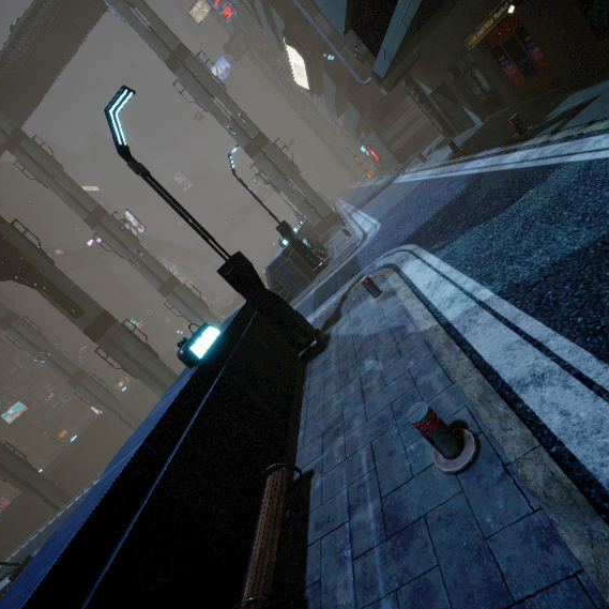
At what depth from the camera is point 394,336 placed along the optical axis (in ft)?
19.8

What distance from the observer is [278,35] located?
32435mm

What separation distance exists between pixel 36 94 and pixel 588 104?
4532cm

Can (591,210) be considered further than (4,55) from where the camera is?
No

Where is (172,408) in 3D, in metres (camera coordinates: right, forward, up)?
(-1.81, 4.82, -1.43)

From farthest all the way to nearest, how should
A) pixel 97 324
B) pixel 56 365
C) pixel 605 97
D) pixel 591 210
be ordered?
1. pixel 56 365
2. pixel 97 324
3. pixel 605 97
4. pixel 591 210

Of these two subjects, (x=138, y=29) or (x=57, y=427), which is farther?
(x=57, y=427)

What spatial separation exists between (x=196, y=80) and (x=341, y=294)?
26.7m

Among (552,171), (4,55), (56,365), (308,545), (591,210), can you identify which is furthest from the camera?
(56,365)

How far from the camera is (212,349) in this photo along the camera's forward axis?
21.3 feet

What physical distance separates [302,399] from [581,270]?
197 inches

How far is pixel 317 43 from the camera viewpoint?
83.7 feet

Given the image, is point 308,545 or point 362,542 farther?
point 308,545

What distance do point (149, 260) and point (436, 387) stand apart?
110 ft

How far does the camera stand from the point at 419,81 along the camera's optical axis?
16633 millimetres

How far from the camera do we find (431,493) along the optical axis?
3.19 meters

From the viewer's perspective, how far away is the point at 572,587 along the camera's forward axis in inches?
80.6

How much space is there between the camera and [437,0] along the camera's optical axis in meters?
8.74

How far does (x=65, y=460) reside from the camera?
44.0 meters

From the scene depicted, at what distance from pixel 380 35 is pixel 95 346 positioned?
78.6 meters

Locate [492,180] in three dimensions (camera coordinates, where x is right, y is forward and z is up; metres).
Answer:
(4.70, 8.33, 3.10)

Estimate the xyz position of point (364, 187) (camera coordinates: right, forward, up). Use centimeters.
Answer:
(679, 3788, 1314)

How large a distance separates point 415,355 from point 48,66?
4431 cm
